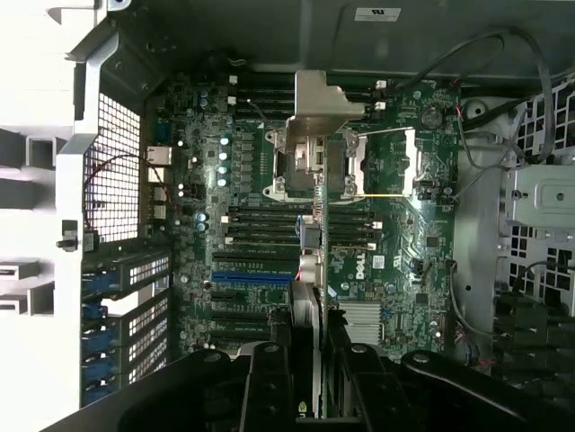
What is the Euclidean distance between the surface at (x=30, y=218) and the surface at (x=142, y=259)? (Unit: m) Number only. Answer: 0.189
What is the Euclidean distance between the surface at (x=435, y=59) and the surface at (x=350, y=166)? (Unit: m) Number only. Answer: 0.120
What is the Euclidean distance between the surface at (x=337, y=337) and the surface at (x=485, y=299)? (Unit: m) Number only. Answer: 0.315
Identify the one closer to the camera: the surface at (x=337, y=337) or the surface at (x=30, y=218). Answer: surface at (x=337, y=337)
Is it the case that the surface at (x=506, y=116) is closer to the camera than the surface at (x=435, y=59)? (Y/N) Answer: N.
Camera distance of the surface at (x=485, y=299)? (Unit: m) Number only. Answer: 0.371
